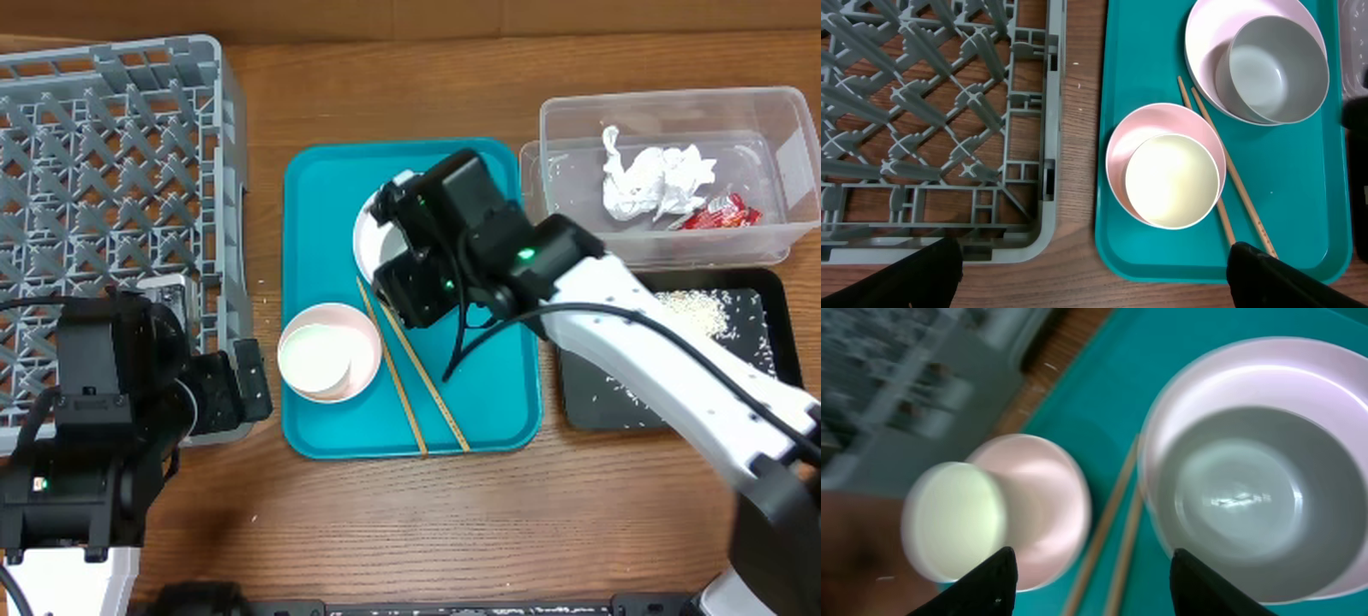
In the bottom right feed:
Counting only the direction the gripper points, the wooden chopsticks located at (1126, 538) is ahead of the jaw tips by 4.5 inches.
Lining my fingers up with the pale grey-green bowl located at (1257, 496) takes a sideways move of 4.9 inches to the right.
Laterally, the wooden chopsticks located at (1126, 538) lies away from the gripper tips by 1.1 inches to the right.
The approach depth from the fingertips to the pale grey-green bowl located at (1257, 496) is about 4.3 inches.
